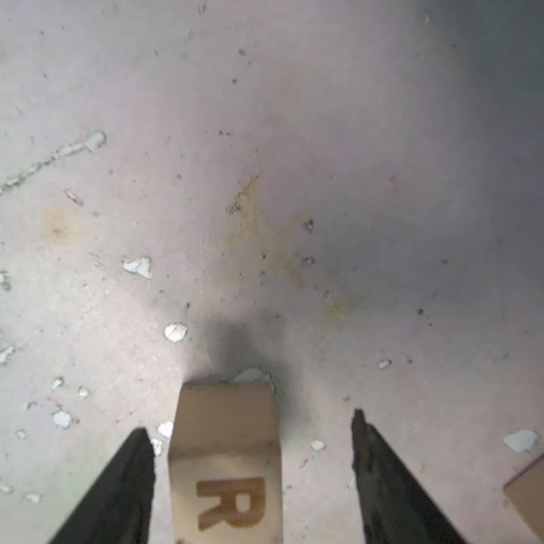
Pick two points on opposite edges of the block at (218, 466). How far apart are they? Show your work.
Real span ≈ 2.9 cm
Edges: (169, 468), (280, 464)
Span in pixels = sqrt((280 - 169)^2 + (468 - 464)^2) = 111 px
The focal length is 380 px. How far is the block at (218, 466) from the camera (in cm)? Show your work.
Distance from the camera = focal length * real span / span in pixels = 380 * 2.9 / 111 = 9.9 cm
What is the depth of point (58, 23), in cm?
10.5
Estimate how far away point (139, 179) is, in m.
0.114
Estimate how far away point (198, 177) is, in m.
0.115
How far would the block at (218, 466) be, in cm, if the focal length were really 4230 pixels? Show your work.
Distance from the camera = focal length * real span / span in pixels = 4230 * 2.9 / 111 = 110.5 cm
